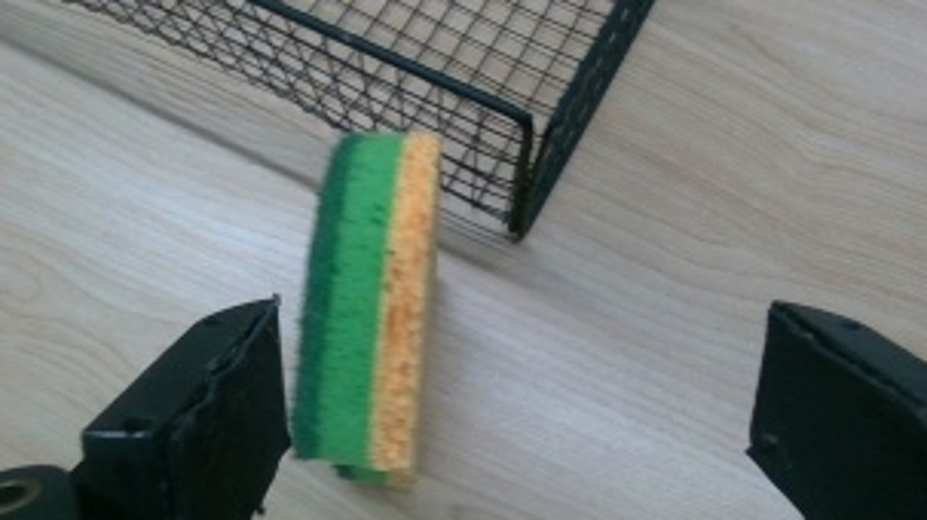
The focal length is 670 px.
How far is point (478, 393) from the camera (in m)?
0.231
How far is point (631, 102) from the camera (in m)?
0.266
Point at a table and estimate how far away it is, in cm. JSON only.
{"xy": [13, 206], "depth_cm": 25.6}
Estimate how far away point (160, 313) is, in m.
0.242
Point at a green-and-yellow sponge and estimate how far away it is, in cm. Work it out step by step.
Pixel: (368, 304)
Edge pixels: (303, 297), (428, 308)
Apparent span = sqrt((428 - 303)^2 + (308 - 297)^2) = 125 px
Physical span ≈ 2.6 cm
Depth = focal length * physical span / apparent span = 670 * 2.6 / 125 = 13.9 cm
